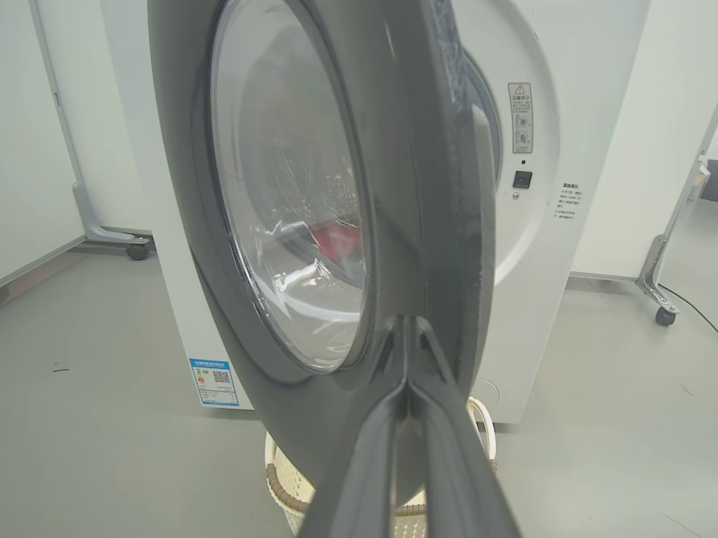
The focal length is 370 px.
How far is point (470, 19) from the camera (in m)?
0.39
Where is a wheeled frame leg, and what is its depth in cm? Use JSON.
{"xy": [668, 311], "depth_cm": 106.4}
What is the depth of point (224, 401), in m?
0.65
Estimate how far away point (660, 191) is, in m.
1.06
